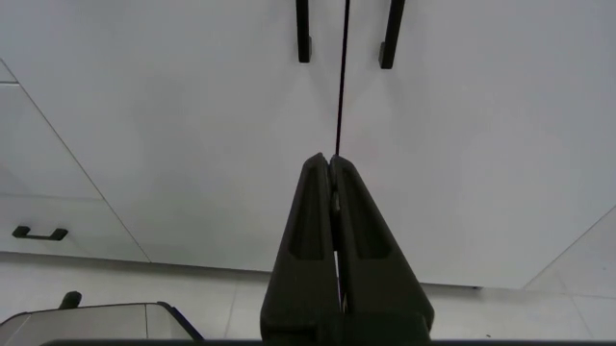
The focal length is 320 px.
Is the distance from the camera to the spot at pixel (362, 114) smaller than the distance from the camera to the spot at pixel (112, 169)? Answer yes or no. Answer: Yes.
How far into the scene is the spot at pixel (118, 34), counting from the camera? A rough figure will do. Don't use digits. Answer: Three hundred four millimetres.
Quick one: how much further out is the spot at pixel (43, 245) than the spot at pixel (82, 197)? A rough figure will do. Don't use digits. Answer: One hundred forty-eight millimetres.
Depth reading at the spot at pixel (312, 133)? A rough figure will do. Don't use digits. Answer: Three hundred sixty-eight millimetres.
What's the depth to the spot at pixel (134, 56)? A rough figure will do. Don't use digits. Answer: Three hundred twenty millimetres.
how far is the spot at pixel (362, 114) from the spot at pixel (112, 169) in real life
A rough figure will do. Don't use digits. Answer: Three hundred seventy millimetres.
